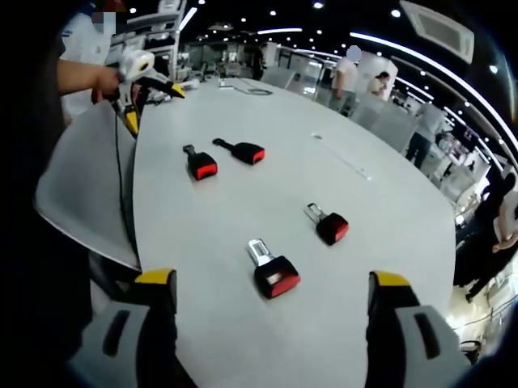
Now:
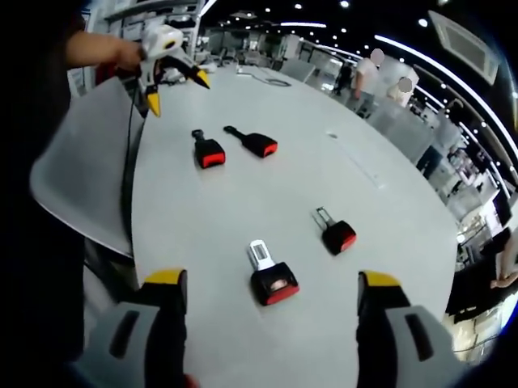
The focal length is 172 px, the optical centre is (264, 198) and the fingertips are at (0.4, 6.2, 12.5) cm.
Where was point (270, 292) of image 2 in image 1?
[273, 285]
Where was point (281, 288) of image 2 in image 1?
[280, 280]
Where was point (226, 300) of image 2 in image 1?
[232, 296]
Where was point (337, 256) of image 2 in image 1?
[333, 246]
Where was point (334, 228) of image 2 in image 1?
[326, 220]
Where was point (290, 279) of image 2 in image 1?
[291, 271]
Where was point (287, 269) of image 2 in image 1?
[287, 262]
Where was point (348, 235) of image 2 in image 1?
[341, 225]
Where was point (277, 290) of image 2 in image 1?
[277, 282]
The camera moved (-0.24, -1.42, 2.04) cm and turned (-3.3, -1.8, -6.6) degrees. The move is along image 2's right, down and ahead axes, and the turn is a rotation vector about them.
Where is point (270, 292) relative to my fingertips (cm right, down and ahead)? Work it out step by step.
Match in image 1: (273, 285)
Lens distortion: too large to triangulate
Depth by eye ~ 17.9 cm
Right of the camera ~ 0.7 cm
Down from the camera ~ 11.0 cm
Offset = (right, down, depth) - fingertips = (0.7, 11.0, 17.9) - (0.4, 6.2, 12.5) = (0.3, 4.8, 5.4) cm
Would the fingertips close on that exact spot? no
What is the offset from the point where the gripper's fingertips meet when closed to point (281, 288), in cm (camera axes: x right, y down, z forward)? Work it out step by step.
Match in image 1: (280, 280)
Lens distortion: too large to triangulate
Depth by eye ~ 18.4 cm
Right of the camera ~ 2.0 cm
Down from the camera ~ 10.7 cm
Offset = (right, down, depth) - fingertips = (2.0, 10.7, 18.4) - (0.4, 6.2, 12.5) = (1.6, 4.5, 5.9) cm
Would the fingertips close on that exact spot? no
